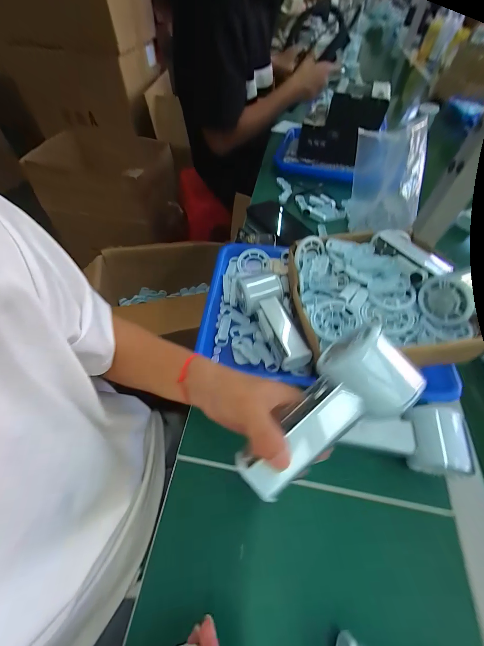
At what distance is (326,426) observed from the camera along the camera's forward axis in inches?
7.82

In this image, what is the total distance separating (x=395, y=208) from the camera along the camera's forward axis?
1.636ft

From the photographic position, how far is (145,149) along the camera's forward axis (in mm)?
1162

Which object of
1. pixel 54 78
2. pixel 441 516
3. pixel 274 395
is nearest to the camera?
pixel 274 395

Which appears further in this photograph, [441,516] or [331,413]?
[441,516]

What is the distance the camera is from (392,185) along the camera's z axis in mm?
458

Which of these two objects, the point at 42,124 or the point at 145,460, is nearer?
the point at 145,460

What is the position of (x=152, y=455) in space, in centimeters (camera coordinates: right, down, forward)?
(-11.8, 17.3, 34.1)

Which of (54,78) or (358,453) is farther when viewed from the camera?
(54,78)

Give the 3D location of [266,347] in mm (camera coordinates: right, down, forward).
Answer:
(34, 34, 359)

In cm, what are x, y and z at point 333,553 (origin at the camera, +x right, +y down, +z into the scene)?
(9.2, 23.1, 26.1)

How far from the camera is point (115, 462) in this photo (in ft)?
0.861

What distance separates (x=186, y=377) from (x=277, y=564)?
0.208m

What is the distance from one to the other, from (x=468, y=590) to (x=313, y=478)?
151mm

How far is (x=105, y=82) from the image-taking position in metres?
0.938

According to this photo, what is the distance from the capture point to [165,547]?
0.877 feet

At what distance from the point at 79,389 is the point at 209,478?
18.1cm

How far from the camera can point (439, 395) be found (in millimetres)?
311

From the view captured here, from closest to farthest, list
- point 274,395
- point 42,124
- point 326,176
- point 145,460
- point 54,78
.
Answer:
point 274,395, point 145,460, point 326,176, point 54,78, point 42,124

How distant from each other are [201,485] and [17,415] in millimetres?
206

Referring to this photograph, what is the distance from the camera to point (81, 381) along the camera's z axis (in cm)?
21.8

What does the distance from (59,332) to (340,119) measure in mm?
698

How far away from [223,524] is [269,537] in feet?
0.164
